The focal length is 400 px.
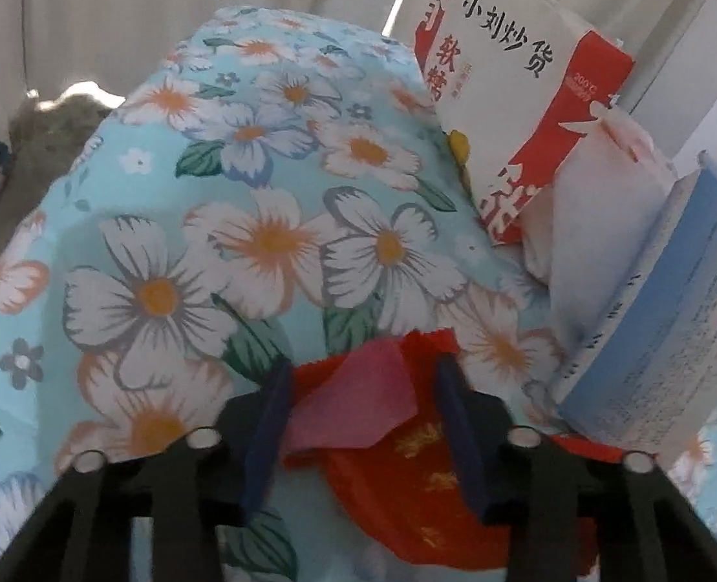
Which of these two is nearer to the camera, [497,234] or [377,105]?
[497,234]

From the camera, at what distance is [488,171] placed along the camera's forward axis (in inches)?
8.52

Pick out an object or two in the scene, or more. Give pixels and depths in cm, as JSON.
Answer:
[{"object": "red wrapper", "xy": [416, 477], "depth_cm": 11.0}, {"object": "blue floral cloth", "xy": [157, 256], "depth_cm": 14.5}, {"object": "white bag", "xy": [597, 218], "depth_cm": 17.1}]

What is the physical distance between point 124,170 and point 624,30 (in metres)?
1.647

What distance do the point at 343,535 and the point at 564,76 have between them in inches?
8.34

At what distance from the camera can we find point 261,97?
23.4cm

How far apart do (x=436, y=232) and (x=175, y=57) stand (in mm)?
238

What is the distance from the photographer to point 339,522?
112 millimetres

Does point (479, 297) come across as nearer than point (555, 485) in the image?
No

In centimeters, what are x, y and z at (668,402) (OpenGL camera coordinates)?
(13.8, -5.2, -13.3)

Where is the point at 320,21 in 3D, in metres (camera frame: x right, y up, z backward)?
(-0.044, 0.297, -0.367)

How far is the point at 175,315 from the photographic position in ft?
0.443

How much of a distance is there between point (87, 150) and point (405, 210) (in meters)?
0.178

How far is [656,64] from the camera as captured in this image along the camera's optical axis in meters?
1.002

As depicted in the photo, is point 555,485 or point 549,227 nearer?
point 555,485

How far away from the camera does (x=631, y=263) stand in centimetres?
16.3

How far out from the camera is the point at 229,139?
0.199m

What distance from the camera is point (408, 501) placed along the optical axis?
10.7cm
